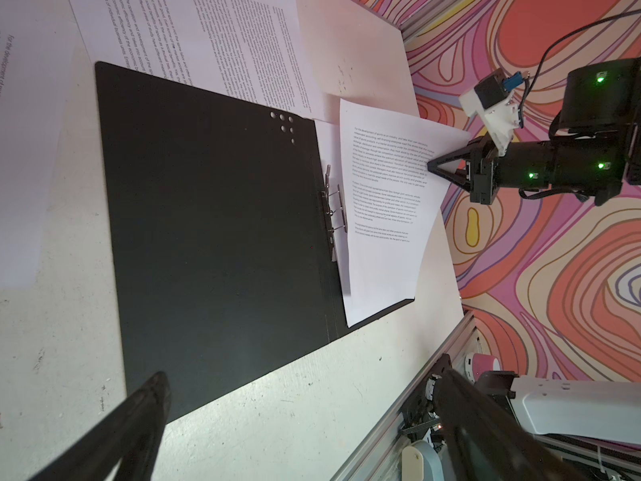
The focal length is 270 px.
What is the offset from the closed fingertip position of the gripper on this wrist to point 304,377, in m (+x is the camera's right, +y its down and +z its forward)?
(-0.014, 0.112, 0.247)

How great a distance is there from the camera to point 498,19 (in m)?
0.62

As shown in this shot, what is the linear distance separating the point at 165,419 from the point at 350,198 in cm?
38.3

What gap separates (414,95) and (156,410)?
30.51 inches

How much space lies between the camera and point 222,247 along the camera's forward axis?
0.28 meters

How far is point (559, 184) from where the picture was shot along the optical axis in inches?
13.73

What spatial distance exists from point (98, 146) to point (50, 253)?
9.0 centimetres

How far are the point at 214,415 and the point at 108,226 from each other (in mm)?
192

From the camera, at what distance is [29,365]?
17.6 cm

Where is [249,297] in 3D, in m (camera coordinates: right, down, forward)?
(-0.081, 0.060, 0.301)

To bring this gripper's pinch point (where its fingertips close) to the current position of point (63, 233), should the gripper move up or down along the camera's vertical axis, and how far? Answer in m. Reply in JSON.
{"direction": "up", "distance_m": 0.054}

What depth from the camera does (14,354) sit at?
6.74 inches

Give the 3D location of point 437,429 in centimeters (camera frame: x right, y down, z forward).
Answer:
(20.6, 31.5, 50.3)

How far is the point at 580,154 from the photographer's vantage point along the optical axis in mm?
330

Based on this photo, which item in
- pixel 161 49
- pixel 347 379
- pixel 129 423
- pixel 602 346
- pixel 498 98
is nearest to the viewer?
pixel 129 423

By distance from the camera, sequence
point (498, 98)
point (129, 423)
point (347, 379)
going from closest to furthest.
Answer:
point (129, 423) → point (498, 98) → point (347, 379)

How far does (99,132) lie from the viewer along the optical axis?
0.715ft

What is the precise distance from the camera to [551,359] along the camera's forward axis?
0.67 meters

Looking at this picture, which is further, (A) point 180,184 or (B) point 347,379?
(B) point 347,379

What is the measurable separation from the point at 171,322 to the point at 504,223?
0.73 m

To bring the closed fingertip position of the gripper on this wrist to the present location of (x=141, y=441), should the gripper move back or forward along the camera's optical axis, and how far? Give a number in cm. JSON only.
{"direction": "back", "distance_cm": 1.7}

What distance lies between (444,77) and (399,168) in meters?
0.42

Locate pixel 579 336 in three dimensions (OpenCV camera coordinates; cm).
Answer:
(55.7, 19.4, 62.8)

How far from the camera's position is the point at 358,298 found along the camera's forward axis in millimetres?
435

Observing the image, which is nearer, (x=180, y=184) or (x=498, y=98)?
(x=180, y=184)

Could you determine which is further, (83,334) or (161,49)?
(161,49)

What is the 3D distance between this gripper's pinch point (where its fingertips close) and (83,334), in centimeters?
20.6
